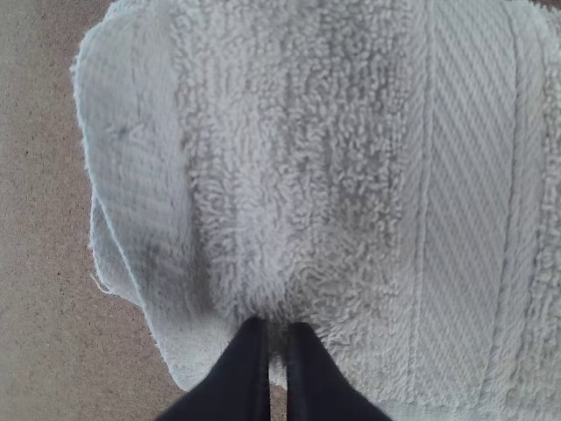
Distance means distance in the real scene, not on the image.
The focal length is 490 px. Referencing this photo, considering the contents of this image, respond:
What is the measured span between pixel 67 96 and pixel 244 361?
5.43 inches

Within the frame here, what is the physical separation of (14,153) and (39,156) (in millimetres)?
19

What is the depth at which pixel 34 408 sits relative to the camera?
0.619 ft

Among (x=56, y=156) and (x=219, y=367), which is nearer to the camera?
(x=219, y=367)

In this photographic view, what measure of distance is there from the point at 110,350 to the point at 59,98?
0.325 feet

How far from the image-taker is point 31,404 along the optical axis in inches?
7.45

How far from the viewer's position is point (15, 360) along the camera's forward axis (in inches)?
7.42

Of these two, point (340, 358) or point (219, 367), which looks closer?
point (219, 367)

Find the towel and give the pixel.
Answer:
(351,175)

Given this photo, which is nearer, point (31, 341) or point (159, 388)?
point (159, 388)

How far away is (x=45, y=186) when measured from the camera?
169 mm

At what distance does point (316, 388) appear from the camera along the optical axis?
0.202ft

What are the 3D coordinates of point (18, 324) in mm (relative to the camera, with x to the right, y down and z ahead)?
(-123, 47, 184)

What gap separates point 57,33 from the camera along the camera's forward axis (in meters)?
0.163

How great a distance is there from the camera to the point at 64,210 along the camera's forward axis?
0.165m

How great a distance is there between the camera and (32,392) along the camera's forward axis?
0.187m

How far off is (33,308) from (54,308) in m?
0.016

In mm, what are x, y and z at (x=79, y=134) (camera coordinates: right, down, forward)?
(-77, -32, 161)
